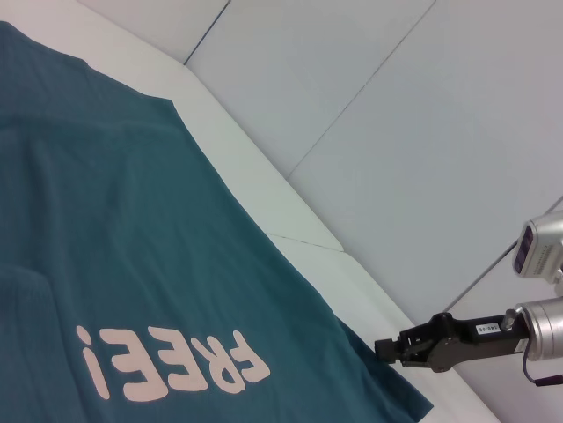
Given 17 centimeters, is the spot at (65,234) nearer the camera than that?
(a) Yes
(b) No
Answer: b
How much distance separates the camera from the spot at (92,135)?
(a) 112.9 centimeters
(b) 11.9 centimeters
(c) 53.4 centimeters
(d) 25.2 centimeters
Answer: c
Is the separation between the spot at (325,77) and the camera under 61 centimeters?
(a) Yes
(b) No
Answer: b
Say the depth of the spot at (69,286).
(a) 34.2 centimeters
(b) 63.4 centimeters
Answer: a
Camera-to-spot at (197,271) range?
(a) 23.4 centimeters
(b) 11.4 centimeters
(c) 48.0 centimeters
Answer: c
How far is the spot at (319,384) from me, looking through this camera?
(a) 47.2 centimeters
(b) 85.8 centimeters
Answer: a
